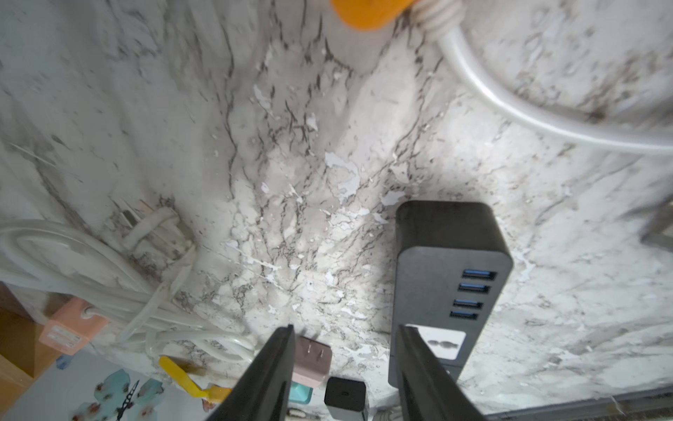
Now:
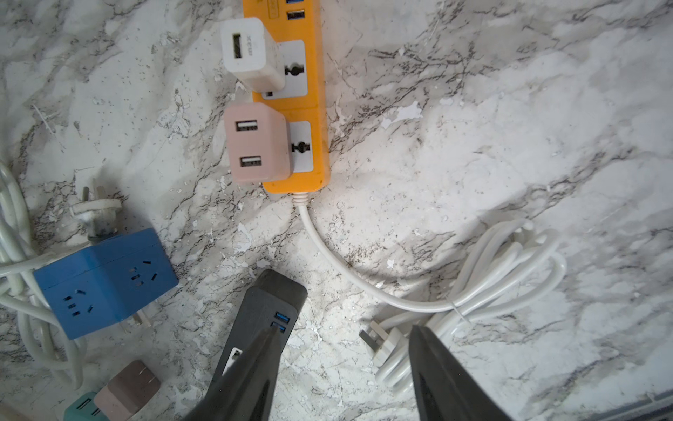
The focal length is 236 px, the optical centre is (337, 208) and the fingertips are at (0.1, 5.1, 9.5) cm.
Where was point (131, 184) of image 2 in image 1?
[163, 178]
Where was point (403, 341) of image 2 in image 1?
out of view
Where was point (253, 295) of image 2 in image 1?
[412, 262]
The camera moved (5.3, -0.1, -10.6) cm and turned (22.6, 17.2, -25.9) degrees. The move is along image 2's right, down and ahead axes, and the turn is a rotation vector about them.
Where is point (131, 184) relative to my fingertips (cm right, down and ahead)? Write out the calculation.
Same point in image 1: (163, 178)
Lens distortion: small
With the camera's turn undone = (163, 178) rotated by (-22.6, -17.2, 25.9) degrees = (55, 162)
Shift in x = 55 − 131 = -76 px
Pixels from centre = 55 − 337 = -282 px
Depth = (focal length × move right − pixels from centre × move ahead) ÷ shift = (236 × 5.3 − (-282) × (-10.6)) ÷ (-76) = (1250.8 − 2989.2) ÷ (-76) = -1738.4 ÷ (-76) = 22.9 cm
Right of the camera ≈ -20.1 cm
Down from the camera ≈ -2.2 cm
From the fingertips = (right, down, depth) − fingertips = (-20.1, -2.2, 22.9) − (0.1, 5.1, 9.5) = (-20.2, -7.3, 13.4) cm
Between the fingers? no
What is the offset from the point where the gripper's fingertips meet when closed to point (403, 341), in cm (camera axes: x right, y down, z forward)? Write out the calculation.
Same point in image 1: out of view, so can't triangulate
Depth by eye ≈ 20.0 cm
Right of the camera ≈ 5.6 cm
Down from the camera ≈ 10.5 cm
From the fingertips = (right, down, depth) − fingertips = (5.6, 10.5, 20.0) − (0.1, 5.1, 9.5) = (5.5, 5.4, 10.5) cm
Between the fingers? no
